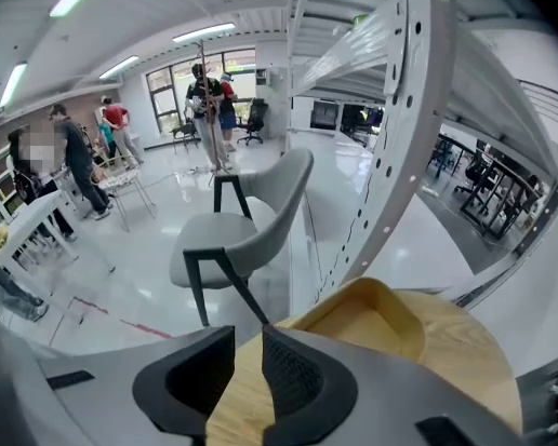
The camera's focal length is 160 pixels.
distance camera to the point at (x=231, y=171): 2362 millimeters
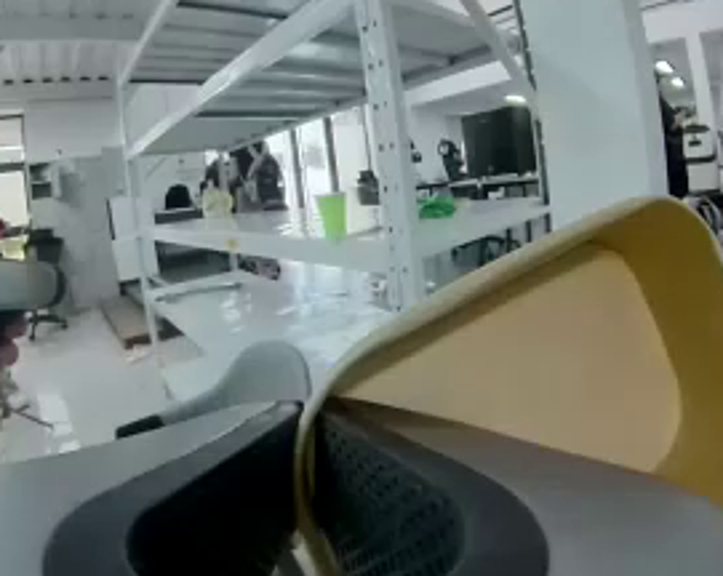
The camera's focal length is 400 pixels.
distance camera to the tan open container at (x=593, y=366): 160 millimeters
